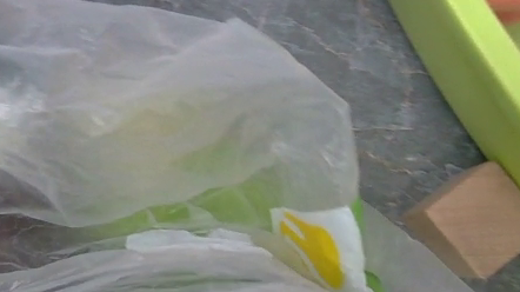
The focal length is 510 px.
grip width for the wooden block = 3.5 cm
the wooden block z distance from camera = 17.2 cm
